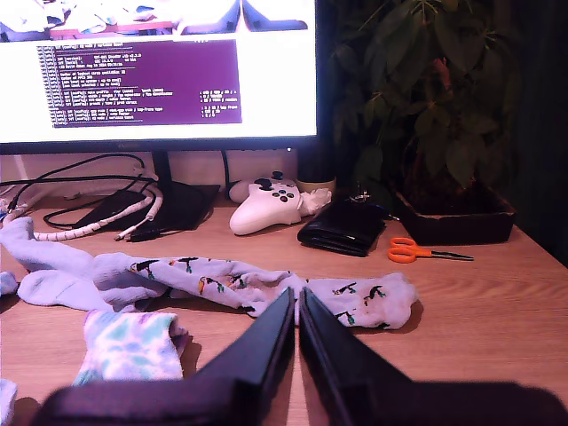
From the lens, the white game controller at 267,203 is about 54.9 centimetres away.
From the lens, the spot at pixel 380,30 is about 50.1 centimetres away.
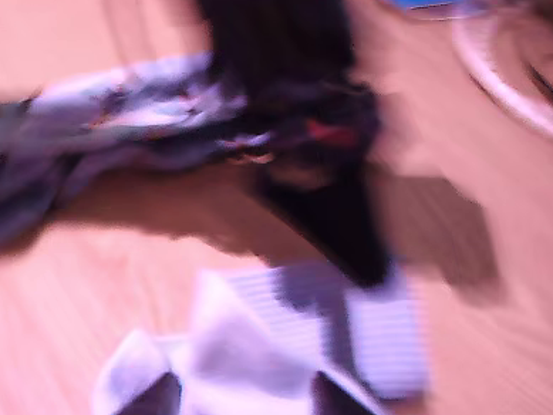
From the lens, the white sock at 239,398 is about 27.2 centimetres away.
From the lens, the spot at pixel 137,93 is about 39.9 centimetres away.
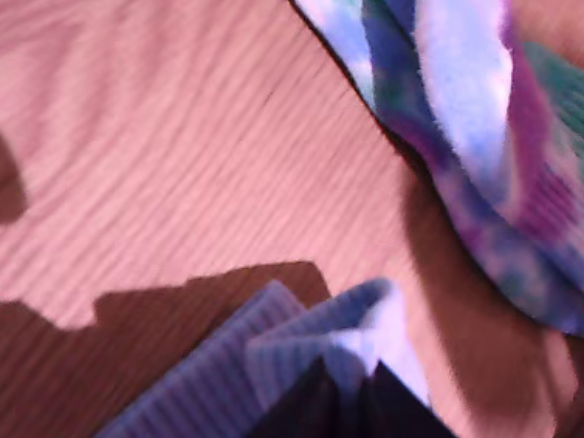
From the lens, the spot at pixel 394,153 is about 22.6 centimetres away.
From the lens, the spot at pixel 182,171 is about 19.5 centimetres away.
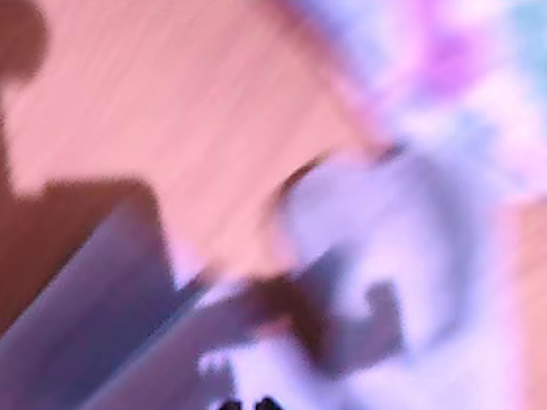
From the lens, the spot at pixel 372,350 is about 22.6 centimetres away.
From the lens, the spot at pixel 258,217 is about 26.2 centimetres away.
